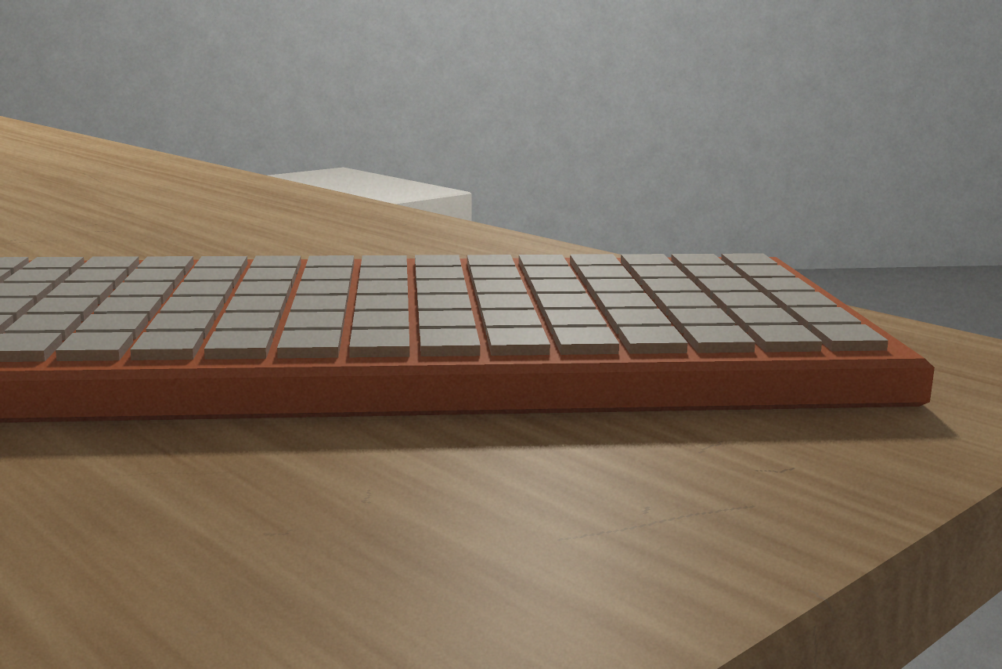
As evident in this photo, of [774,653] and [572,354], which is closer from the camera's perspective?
[774,653]

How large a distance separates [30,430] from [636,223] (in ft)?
11.630

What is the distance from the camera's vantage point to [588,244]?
3.752m

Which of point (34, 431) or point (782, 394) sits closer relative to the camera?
point (34, 431)

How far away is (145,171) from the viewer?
697mm

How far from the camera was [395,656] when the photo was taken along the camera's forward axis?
7.35 inches

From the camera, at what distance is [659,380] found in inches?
11.67

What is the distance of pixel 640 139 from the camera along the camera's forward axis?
3674 millimetres

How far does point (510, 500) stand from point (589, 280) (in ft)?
0.454

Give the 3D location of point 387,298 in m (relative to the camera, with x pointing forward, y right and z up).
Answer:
(0.344, -0.035, 0.011)

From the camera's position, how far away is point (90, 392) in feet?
0.930

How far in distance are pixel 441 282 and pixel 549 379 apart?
8.4 cm

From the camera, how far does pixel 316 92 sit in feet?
11.430

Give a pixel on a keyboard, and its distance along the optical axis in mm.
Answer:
(433, 338), 305 mm

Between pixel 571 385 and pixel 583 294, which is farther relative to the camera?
pixel 583 294

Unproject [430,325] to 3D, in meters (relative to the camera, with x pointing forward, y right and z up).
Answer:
(0.317, -0.020, 0.003)

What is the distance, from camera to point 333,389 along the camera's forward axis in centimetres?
28.9

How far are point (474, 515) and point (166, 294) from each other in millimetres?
159
